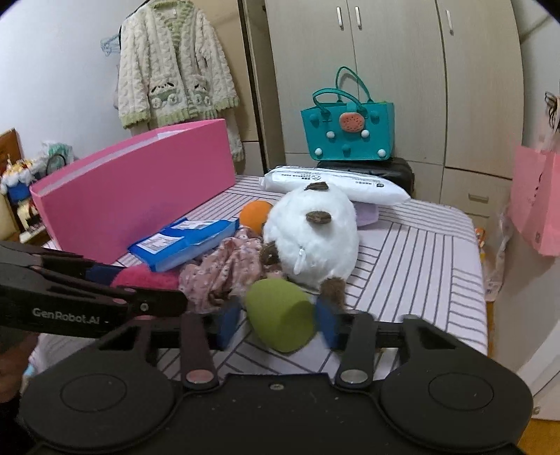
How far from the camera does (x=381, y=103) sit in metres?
0.742

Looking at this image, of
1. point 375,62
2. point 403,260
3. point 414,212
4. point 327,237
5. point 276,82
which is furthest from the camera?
point 276,82

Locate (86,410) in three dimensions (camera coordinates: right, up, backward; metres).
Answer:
(-0.040, -0.036, -0.036)

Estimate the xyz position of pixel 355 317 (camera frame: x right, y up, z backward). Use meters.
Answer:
(0.031, -0.029, -0.093)

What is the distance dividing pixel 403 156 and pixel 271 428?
1.073 metres

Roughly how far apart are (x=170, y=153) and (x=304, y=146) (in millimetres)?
881

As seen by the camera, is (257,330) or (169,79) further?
(169,79)

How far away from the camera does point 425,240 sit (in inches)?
9.26

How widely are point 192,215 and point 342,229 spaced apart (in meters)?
0.230

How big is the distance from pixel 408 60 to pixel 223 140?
32.47 inches

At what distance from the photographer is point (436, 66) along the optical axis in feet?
2.116

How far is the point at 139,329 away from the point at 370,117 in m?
0.874

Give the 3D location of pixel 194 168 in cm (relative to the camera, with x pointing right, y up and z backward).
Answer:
(-11.2, 10.3, -34.3)

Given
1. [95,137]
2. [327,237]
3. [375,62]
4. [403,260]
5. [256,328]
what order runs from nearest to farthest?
1. [256,328]
2. [327,237]
3. [403,260]
4. [375,62]
5. [95,137]

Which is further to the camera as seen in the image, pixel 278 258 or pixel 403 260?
pixel 403 260

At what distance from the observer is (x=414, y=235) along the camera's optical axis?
0.802 ft

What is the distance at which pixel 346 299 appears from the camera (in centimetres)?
18.6

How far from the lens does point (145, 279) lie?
175 millimetres

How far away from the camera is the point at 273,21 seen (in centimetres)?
81.0

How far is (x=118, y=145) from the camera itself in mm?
407

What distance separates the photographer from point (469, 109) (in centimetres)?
66.4

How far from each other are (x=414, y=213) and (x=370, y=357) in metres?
0.267

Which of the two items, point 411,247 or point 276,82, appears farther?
point 276,82
